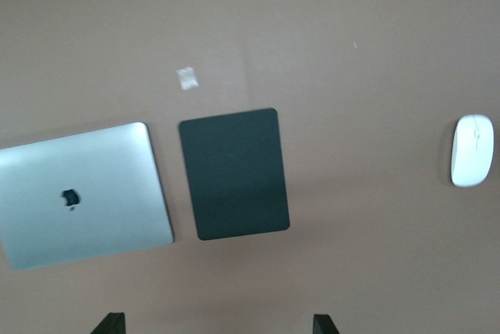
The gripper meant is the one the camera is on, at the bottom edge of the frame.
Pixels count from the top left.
The fingertips would draw level with the small pale scrap at (186, 74) after a forward move of 0.36m.
The left/right gap between the gripper fingers and the small pale scrap at (186, 74) measures 0.07m to the left.
For the fingers to point right at the small pale scrap at (186, 74), the wrist-cam view says move up.
